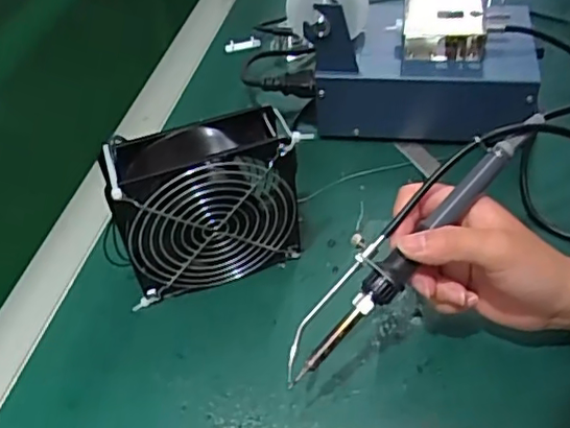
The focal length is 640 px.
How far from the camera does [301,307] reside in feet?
1.503

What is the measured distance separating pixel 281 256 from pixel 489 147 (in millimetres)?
174

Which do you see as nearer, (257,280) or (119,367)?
(119,367)

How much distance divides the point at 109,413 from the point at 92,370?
3.5cm

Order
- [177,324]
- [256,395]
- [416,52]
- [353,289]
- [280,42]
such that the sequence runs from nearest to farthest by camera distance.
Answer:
[353,289] → [256,395] → [177,324] → [416,52] → [280,42]

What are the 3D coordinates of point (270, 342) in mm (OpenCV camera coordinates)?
(-10, 89, 441)

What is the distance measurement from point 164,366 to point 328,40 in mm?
271

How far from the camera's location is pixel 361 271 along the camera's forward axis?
0.377 metres

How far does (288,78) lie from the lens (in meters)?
0.543

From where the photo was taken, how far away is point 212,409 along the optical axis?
41.1cm

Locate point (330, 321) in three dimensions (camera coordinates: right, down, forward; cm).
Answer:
(2.6, 6.2, 37.2)

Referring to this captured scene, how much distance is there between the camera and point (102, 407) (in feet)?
1.373

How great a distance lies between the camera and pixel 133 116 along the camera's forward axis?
2.043ft

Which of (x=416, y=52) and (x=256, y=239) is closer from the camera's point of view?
(x=256, y=239)

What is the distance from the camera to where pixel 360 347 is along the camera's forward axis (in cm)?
43.0

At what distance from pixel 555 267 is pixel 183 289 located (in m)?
0.253

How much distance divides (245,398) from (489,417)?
15.2 centimetres

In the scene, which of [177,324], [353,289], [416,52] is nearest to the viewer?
[353,289]

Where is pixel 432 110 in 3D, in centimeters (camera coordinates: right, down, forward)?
(12.2, -8.6, 52.6)

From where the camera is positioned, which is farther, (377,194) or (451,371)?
(377,194)

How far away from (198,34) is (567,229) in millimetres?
418

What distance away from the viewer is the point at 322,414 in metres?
0.403

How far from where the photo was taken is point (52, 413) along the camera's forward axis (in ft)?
1.372
